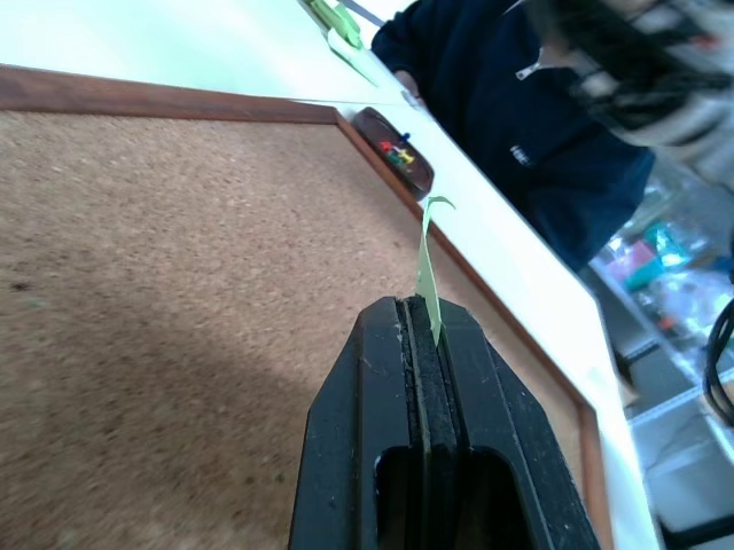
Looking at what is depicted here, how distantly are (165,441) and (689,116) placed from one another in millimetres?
284

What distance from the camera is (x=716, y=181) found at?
283 mm

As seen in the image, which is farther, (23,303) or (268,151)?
(268,151)

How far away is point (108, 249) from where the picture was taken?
12.8 centimetres

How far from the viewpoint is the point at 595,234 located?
0.734 meters

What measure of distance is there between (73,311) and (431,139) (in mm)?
609

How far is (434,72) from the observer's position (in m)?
0.803

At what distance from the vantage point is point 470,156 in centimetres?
76.6

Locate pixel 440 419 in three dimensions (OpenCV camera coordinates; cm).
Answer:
(1.0, 1.9, 6.2)

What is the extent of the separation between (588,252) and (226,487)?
0.763 m

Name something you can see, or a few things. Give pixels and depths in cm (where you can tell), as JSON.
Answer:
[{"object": "note", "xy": [427, 256]}, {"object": "red pushpin", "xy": [388, 146], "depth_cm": 38.7}, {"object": "tray", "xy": [415, 172], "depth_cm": 38.9}]

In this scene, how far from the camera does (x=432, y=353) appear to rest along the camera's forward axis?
0.235 ft

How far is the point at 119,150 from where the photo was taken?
15.6cm

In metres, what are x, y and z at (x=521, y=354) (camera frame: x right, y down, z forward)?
(0.108, 0.053, 0.317)

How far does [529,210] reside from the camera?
29.02 inches

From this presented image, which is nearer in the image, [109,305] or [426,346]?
[426,346]

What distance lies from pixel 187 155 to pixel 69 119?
4.3 centimetres

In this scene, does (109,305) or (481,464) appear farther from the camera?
(109,305)
